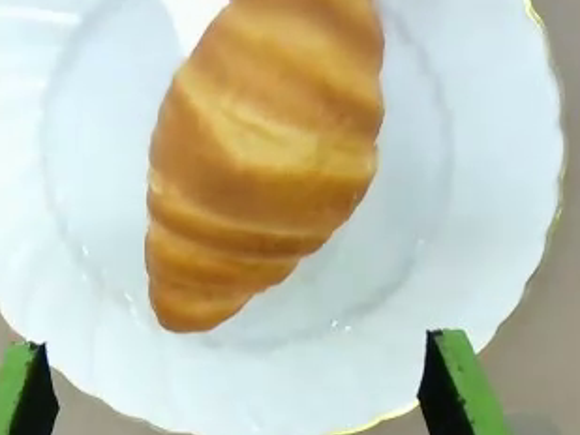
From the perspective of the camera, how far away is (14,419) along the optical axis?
0.122 meters

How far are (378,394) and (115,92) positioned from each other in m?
0.146

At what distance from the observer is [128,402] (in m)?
0.258

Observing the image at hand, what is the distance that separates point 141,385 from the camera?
0.839 ft

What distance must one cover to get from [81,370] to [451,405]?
16.9 centimetres

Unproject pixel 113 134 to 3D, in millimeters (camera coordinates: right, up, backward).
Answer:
(-61, 29, -227)

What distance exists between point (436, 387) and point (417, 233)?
0.313 feet

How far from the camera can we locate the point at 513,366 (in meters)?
0.257

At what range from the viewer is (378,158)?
0.207m

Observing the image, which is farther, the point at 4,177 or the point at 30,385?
the point at 4,177

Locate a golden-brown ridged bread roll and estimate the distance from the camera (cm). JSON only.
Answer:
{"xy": [263, 126], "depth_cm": 18.6}

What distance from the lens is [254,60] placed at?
0.605ft

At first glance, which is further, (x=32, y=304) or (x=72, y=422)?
(x=72, y=422)

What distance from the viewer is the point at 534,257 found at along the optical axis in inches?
8.95

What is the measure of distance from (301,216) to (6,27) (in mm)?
121

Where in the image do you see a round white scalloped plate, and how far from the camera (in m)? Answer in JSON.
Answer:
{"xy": [6, 175], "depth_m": 0.232}

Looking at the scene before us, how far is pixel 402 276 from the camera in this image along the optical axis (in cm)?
23.7

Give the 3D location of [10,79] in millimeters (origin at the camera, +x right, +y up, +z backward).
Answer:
(-97, 48, -220)

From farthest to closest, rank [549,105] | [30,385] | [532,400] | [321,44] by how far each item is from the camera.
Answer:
[532,400]
[549,105]
[321,44]
[30,385]
